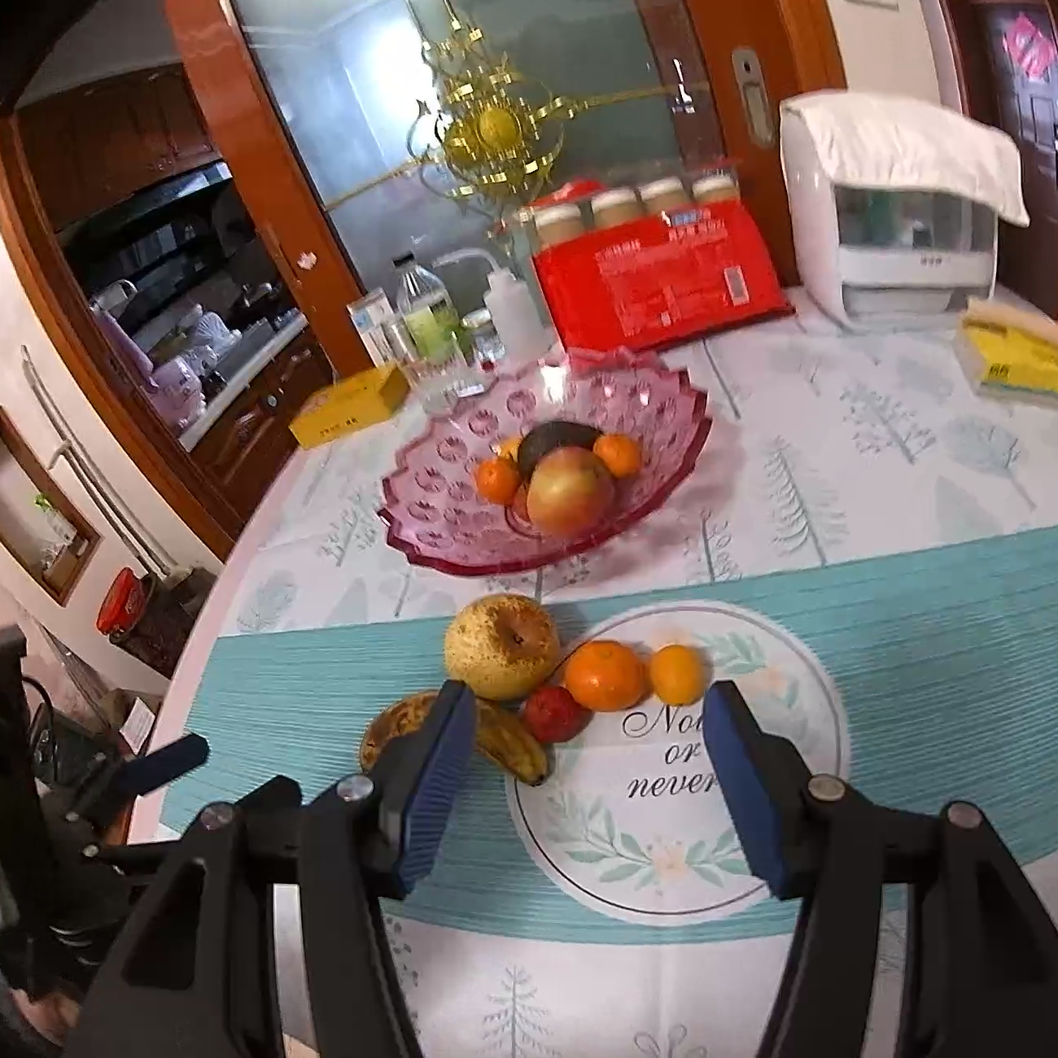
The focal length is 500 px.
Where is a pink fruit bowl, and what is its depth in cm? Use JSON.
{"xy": [444, 526], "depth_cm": 40.3}
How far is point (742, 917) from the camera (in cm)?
19.8
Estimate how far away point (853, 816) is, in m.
0.07
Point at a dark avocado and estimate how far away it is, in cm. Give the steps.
Location: (553, 435)
Opposite edges: (517, 460), (588, 425)
Apparent span = √((588 − 517)² + (460 − 425)²) = 79 px
True span ≈ 6.7 cm
Depth = focal length × true span ÷ apparent span = 500 × 6.7 ÷ 79 = 42.4 cm
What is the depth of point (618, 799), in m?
0.26
